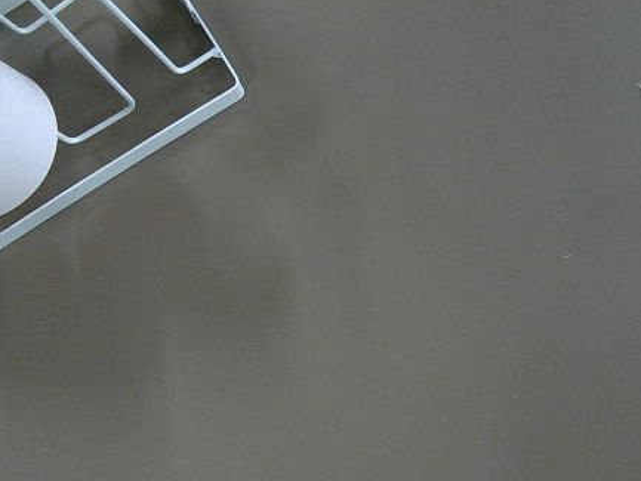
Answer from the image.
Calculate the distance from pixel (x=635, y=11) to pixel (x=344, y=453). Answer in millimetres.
297
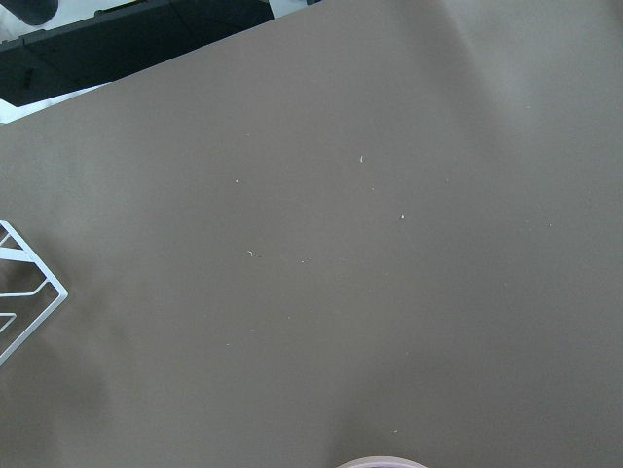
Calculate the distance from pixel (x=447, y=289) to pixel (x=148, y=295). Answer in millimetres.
336
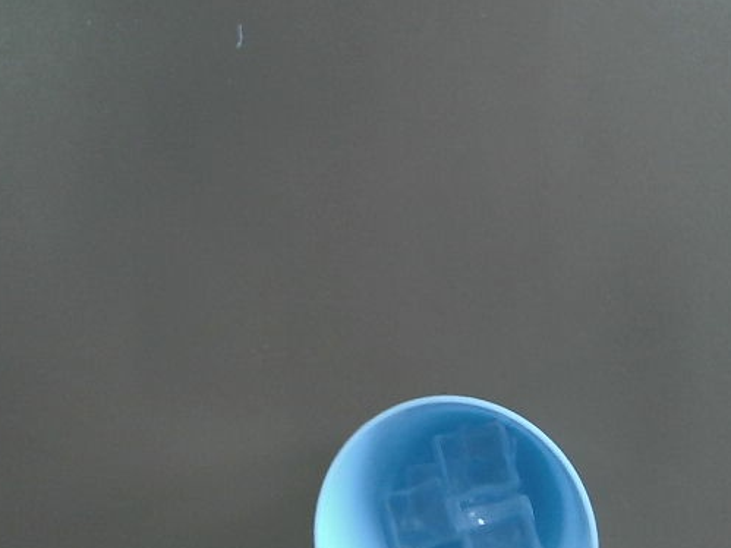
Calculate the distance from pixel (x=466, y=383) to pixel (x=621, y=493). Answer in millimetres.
70
